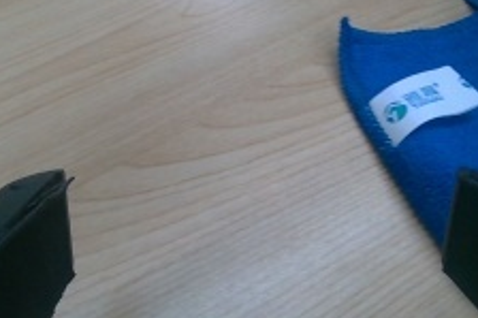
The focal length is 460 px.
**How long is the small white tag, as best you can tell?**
About 0.031 meters.

